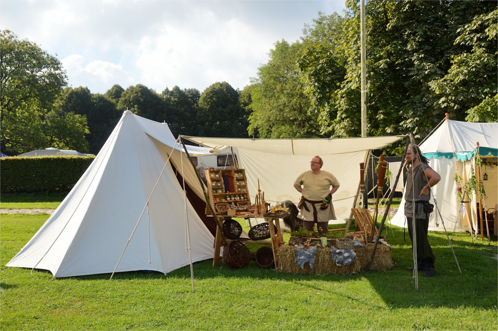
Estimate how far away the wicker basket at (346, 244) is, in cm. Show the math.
Opposite edges: (335, 243), (354, 243)
Physical size: about 23.1 cm
Size in the image = 354 - 335 = 19 px
Focal length: about 360 px
Depth = focal length * physical size / size in the image = 360 * 23.1 / 19 = 437.7 cm
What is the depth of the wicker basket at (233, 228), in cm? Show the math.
Opposite edges: (232, 219), (232, 239)
Physical size: about 29.6 cm
Size in the image = 239 - 219 = 20 px
Depth = focal length * physical size / size in the image = 360 * 29.6 / 20 = 532.8 cm
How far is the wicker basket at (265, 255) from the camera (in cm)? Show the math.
Opposite edges: (265, 246), (265, 267)
Physical size: about 29.1 cm
Size in the image = 267 - 246 = 21 px
Depth = focal length * physical size / size in the image = 360 * 29.1 / 21 = 498.9 cm
